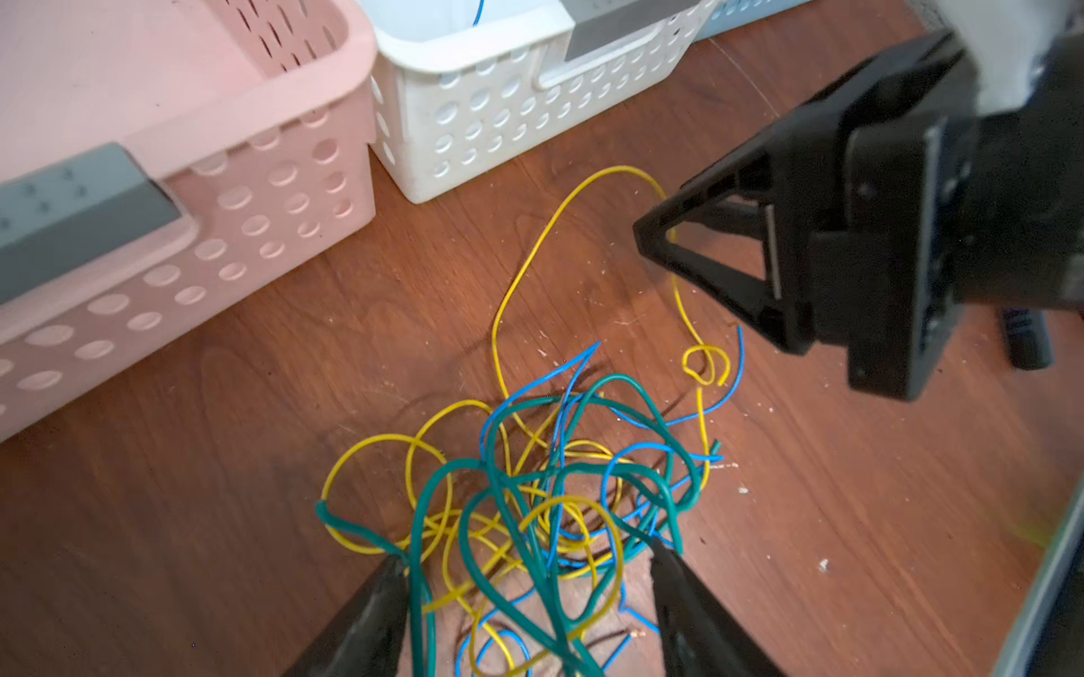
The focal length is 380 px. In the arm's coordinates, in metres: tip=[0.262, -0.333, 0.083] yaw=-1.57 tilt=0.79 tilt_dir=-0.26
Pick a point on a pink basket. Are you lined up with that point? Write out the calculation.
Pink basket: pixel (197, 64)
Going straight down, the gripper lands at: (504, 534)
Gap right in the image ≈ -0.140 m
Gap up in the image ≈ 0.186 m
Image right, in the arm's axes = (cos(yaw), sin(yaw)) = (cos(-1.57), sin(-1.57)) = (0.001, -1.000)
Image up, in the arm's axes = (-sin(yaw), cos(yaw)) = (1.000, 0.001)
Move = gap right × image right + gap up × image up = -0.140 × (0.001, -1.000) + 0.186 × (1.000, 0.001) = (0.186, 0.140) m
Goal = tip + move = (0.262, -0.333) + (0.186, 0.140) = (0.448, -0.193) m
Distance to move = √(0.186² + 0.140²) = 0.233 m
Lined up (within 0.02 m)? 0.233 ≥ 0.02, so no
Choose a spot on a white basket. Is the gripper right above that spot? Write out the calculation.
White basket: pixel (476, 92)
Going straight down, the gripper lands at: (504, 534)
Gap right in the image ≈ -0.020 m
Gap up in the image ≈ 0.143 m
Image right, in the arm's axes = (cos(yaw), sin(yaw)) = (cos(-1.57), sin(-1.57)) = (0.001, -1.000)
Image up, in the arm's axes = (-sin(yaw), cos(yaw)) = (1.000, 0.001)
Move = gap right × image right + gap up × image up = -0.020 × (0.001, -1.000) + 0.143 × (1.000, 0.001) = (0.143, 0.020) m
Goal = tip + move = (0.262, -0.333) + (0.143, 0.020) = (0.405, -0.313) m
Distance to move = √(0.143² + 0.020²) = 0.144 m
Lined up (within 0.02 m)? 0.144 ≥ 0.02, so no
